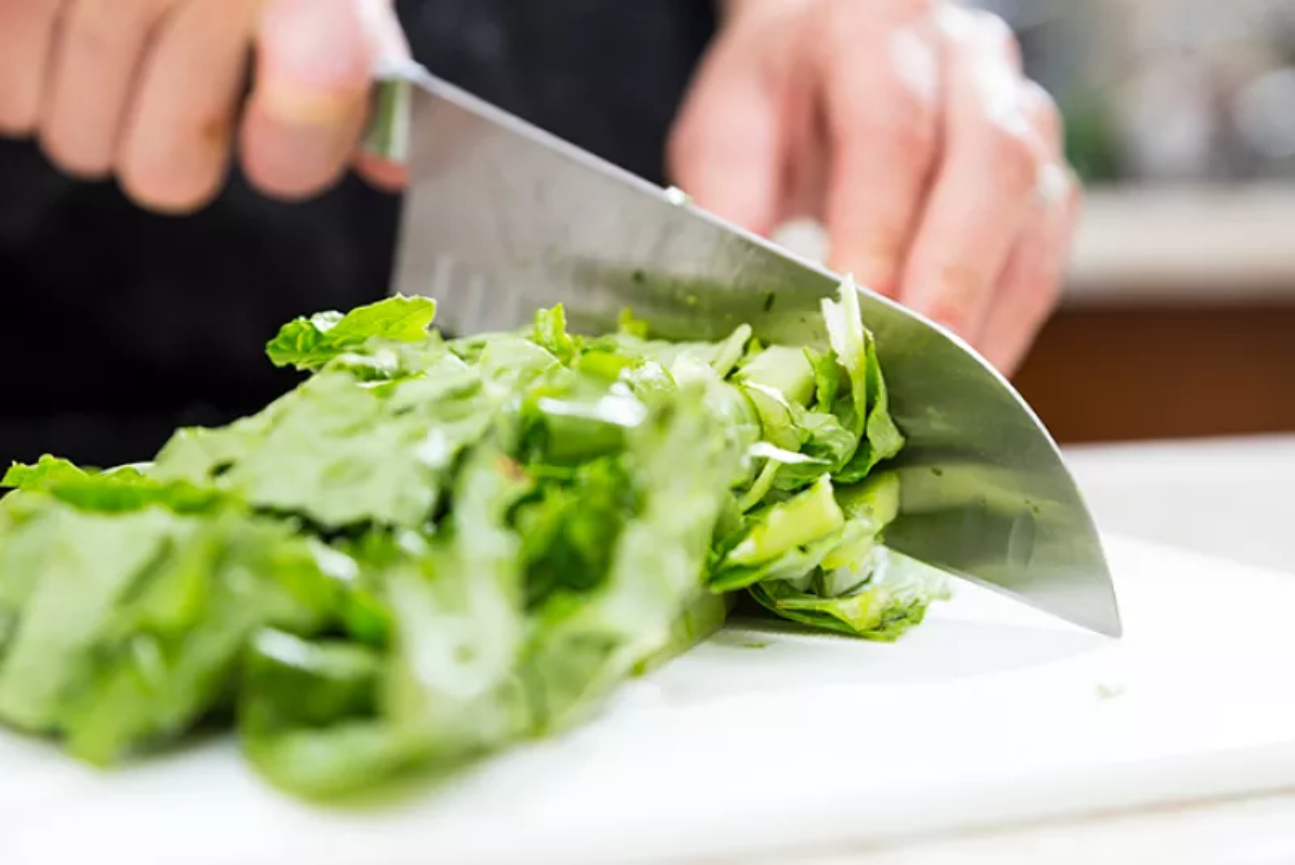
Pixel (x=845, y=17) has a depth from the camera of 0.572 metres.
The z-distance from the camera to pixel (x=259, y=583) is 0.313 metres.
Depth comparison of the knife and pixel (x=546, y=634): the farther is the knife.
Looking through the camera, pixel (x=740, y=138) is about 0.564 metres away.
The segment joining pixel (x=740, y=138) and the knife at (x=716, y=282) has a length of 0.153 metres.
